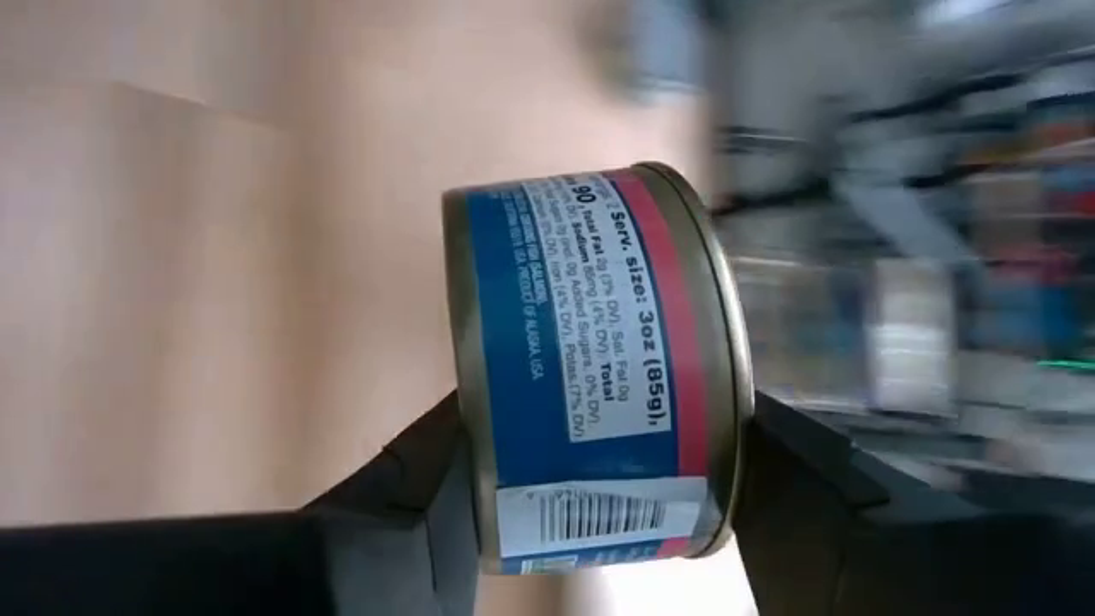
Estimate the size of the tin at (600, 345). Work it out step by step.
Real size ≈ 6.7 cm
Edge pixels: (579, 174), (628, 561)
Apparent size = sqrt((628 - 579)^2 + (561 - 174)^2) = 390 px
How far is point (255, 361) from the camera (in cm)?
22.1
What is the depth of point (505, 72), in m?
0.33
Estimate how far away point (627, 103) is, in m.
0.42
